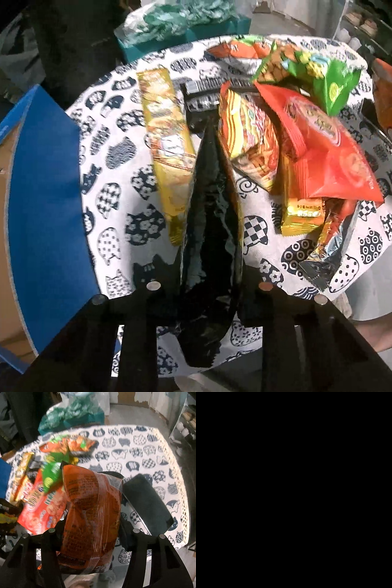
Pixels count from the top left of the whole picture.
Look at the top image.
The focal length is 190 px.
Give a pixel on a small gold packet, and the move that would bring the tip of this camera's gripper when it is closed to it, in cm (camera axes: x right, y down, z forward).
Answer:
(299, 211), offset (8.2, -2.7, 1.3)

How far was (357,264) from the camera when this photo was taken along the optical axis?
0.122 m

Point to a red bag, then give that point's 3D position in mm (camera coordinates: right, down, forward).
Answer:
(326,142), at (98, -42, 110)

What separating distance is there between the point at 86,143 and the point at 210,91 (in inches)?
6.98

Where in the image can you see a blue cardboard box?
[43,211]

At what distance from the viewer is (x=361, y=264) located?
120 millimetres

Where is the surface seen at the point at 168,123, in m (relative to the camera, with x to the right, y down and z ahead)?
(-0.028, -0.073, 0.175)

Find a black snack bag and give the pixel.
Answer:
(212, 229)

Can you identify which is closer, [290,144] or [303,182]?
[303,182]

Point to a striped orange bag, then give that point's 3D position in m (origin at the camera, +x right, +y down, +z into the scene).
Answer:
(248,136), at (0.041, -0.048, 0.138)

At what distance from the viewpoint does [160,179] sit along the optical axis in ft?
0.511

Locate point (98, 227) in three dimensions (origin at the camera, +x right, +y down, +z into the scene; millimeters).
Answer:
(-112, 34, 187)

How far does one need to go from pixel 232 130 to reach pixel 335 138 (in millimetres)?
87

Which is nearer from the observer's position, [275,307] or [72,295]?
[275,307]

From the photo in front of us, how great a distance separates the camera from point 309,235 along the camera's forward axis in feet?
0.505

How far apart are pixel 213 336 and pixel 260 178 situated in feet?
0.468

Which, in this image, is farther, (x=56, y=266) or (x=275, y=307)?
(x=56, y=266)

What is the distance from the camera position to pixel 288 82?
0.168m

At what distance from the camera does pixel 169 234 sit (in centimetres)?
15.2

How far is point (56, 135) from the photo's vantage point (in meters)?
0.169

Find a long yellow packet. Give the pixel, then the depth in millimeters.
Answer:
(167,136), 169 millimeters

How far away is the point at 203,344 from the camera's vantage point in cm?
6.8

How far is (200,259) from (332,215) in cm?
13.5
